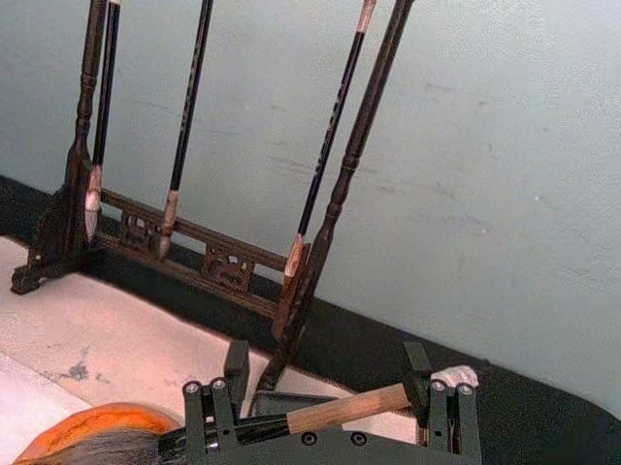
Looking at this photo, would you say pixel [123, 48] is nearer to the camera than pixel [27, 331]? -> No
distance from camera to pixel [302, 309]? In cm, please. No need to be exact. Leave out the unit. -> 33
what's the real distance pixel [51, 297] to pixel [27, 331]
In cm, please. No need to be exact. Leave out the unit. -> 5
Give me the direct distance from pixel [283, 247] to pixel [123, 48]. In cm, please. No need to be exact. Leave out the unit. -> 34
